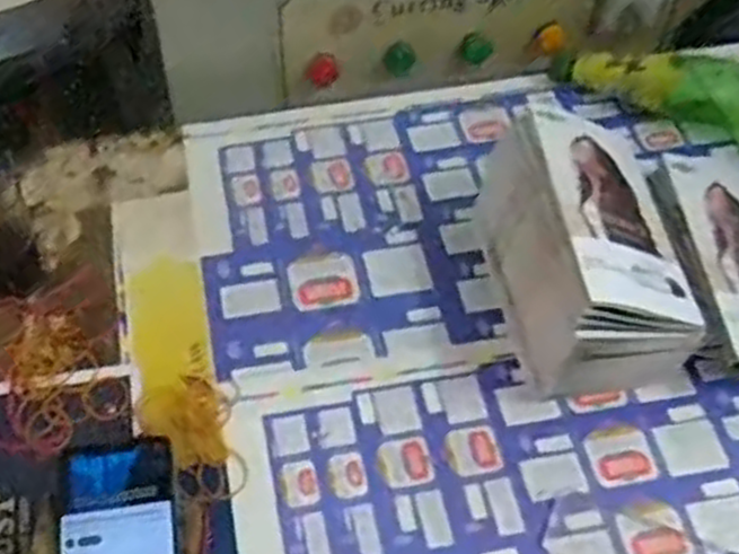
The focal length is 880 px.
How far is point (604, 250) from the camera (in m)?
0.588
